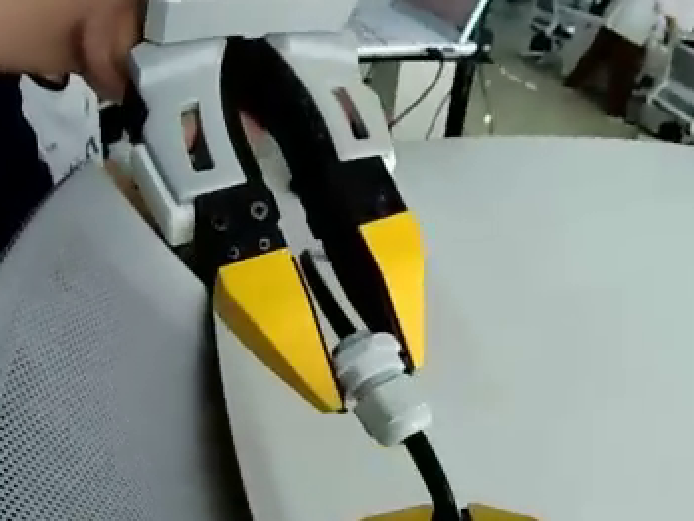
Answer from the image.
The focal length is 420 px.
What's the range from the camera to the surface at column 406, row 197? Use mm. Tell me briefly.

Roughly 481 millimetres.

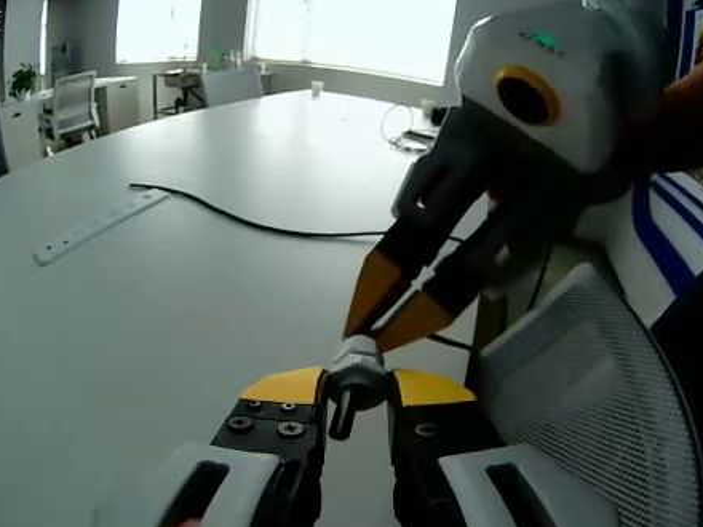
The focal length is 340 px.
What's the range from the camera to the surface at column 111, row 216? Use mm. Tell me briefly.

Roughly 490 millimetres.

